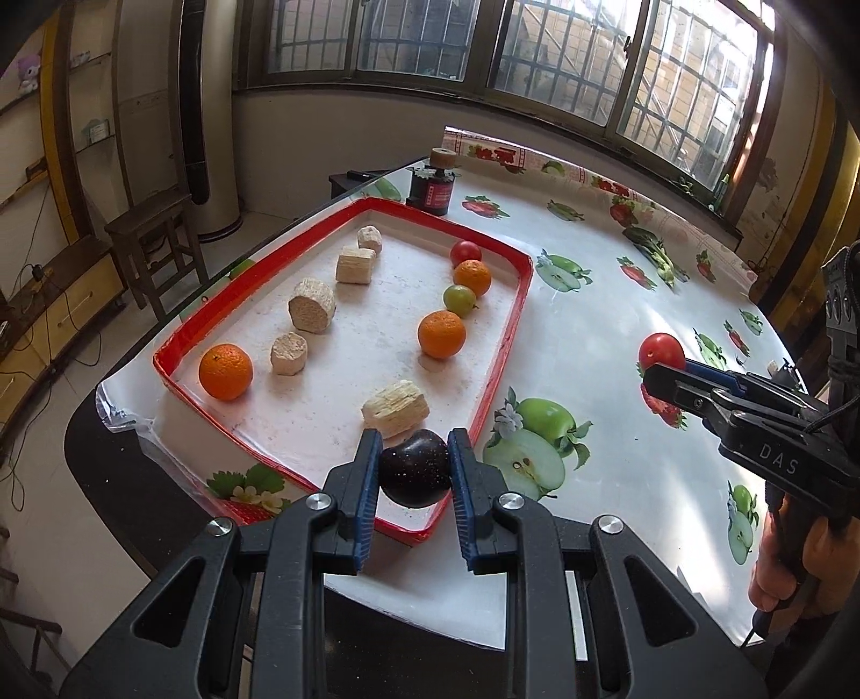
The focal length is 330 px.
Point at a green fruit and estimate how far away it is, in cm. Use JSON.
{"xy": [458, 297], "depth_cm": 27.3}
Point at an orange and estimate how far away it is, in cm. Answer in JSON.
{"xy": [225, 372], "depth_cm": 17.7}
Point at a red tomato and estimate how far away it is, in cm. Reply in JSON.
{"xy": [658, 348], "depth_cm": 15.2}
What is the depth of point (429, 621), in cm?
12.9
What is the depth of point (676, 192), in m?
0.96
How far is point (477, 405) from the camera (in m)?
0.23
